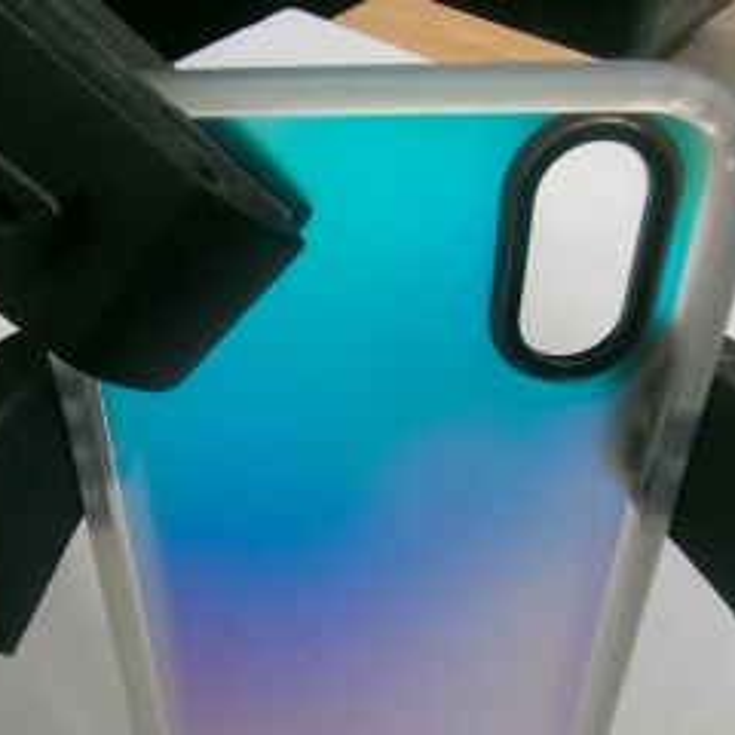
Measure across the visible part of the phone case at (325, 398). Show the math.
Actual size: about 7.0 cm
Edge pixels: (68, 398), (702, 398)
Apparent size = 702 - 68 = 634 px
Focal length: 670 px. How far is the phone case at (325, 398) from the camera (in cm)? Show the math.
Depth = focal length * actual size / apparent size = 670 * 7.0 / 634 = 7.4 cm
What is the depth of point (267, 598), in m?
0.088
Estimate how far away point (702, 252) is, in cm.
6.4
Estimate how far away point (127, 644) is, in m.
0.095
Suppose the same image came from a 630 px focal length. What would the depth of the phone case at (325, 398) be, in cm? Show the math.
Depth = focal length * actual size / apparent size = 630 * 7.0 / 634 = 7.0 cm
